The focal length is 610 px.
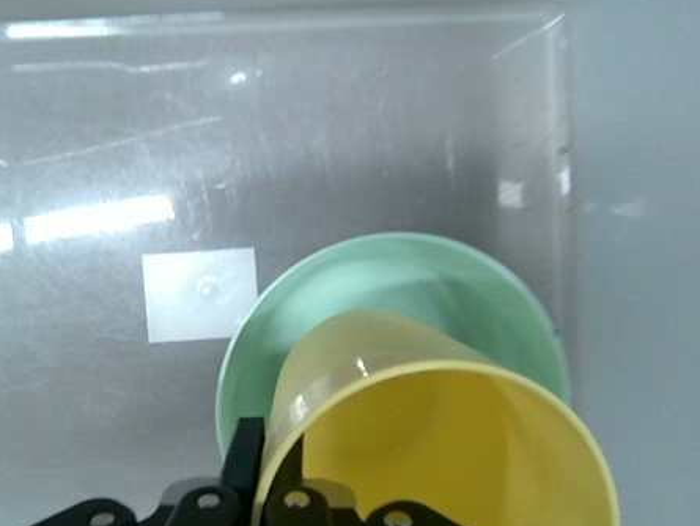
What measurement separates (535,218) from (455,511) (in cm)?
12.4

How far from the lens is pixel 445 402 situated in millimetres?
209

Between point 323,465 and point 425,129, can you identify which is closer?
point 323,465

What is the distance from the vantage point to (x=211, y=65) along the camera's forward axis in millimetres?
232

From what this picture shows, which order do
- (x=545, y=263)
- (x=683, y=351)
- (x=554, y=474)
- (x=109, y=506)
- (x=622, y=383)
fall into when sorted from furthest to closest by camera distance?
(x=545, y=263) → (x=622, y=383) → (x=683, y=351) → (x=554, y=474) → (x=109, y=506)

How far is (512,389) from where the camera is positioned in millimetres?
163

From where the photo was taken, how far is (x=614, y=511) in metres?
0.14

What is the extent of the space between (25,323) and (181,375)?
0.07 meters

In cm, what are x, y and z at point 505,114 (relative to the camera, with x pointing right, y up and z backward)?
(6.2, 6.0, -24.9)

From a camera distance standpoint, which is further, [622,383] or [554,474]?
[622,383]

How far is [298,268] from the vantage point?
0.21m

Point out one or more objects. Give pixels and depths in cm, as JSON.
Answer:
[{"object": "cup", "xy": [441, 471], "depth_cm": 20.1}, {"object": "white label", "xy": [202, 293], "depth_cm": 24.0}]

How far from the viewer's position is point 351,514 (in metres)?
0.12

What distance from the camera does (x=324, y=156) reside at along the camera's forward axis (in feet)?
0.79

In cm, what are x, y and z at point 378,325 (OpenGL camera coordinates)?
(0.9, -2.1, -20.8)

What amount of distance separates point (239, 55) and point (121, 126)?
0.05 m

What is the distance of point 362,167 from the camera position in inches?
9.61

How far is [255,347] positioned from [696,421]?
144mm
